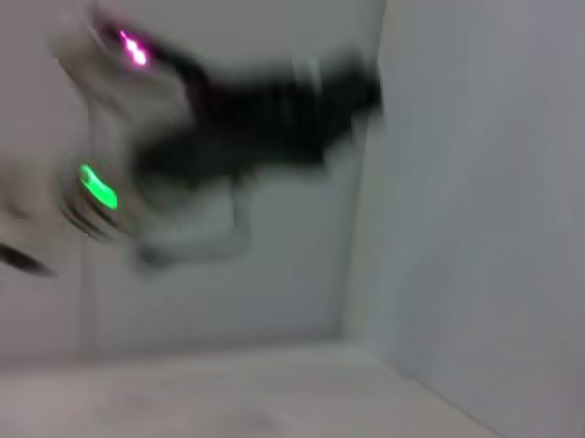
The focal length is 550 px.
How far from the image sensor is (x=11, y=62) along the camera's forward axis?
0.530 m

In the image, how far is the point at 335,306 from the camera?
758 millimetres

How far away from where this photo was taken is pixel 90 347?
61.6 cm

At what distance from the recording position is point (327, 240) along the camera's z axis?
2.382 feet

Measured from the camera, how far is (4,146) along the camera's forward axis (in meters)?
0.540
